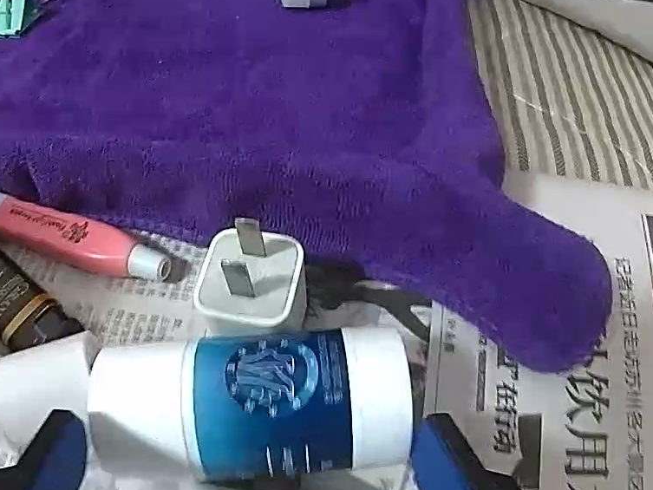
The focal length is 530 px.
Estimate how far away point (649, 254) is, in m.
0.15
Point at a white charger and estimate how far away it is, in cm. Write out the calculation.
Pixel: (251, 290)
Opposite edges: (199, 277), (304, 277)
Span in the image = 304 - 199 = 105 px
Actual span: about 2.7 cm
Depth = focal length * actual span / span in the image = 530 * 2.7 / 105 = 13.6 cm
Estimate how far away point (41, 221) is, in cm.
18.0
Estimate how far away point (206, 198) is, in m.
0.16
